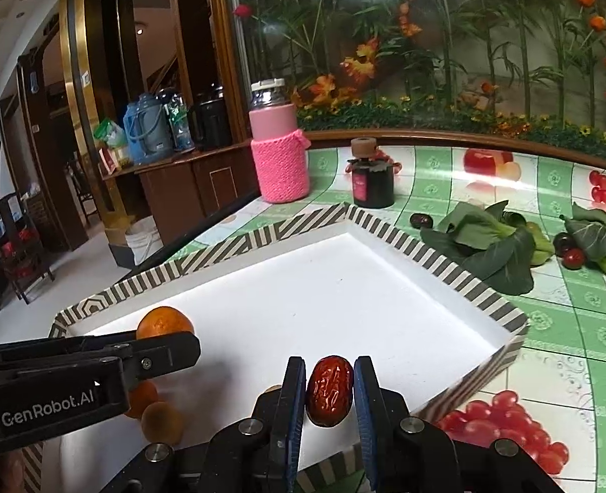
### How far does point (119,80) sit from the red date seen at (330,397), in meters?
2.267 metres.

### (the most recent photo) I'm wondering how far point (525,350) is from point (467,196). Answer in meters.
0.289 metres.

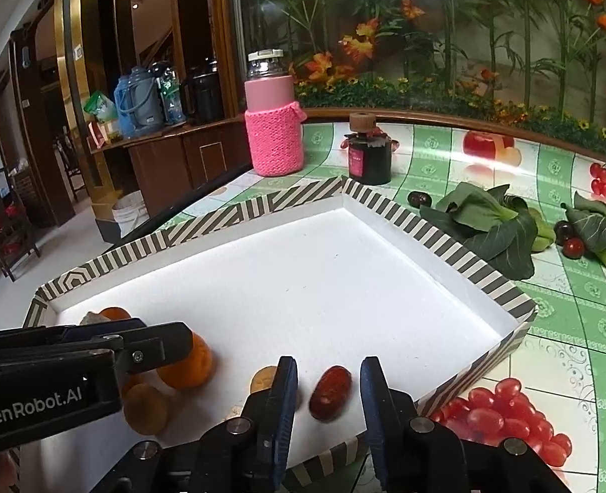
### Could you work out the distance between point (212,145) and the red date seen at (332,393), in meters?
1.367 metres.

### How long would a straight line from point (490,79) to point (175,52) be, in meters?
1.345 metres.

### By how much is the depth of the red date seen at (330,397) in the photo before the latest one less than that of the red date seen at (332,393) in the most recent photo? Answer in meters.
0.031 metres.

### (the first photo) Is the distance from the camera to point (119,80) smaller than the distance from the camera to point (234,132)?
No.

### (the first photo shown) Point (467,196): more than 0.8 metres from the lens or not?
No.

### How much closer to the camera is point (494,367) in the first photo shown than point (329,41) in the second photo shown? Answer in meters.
0.886 metres.

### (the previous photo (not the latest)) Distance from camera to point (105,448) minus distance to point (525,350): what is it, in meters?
-0.023 metres.

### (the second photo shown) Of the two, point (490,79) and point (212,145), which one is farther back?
Point (212,145).

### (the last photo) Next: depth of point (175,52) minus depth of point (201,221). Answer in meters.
0.912 metres.

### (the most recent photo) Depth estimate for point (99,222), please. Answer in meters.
1.913 metres.

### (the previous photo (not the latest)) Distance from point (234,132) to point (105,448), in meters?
1.382 metres.

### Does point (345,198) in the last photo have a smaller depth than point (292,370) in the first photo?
No.

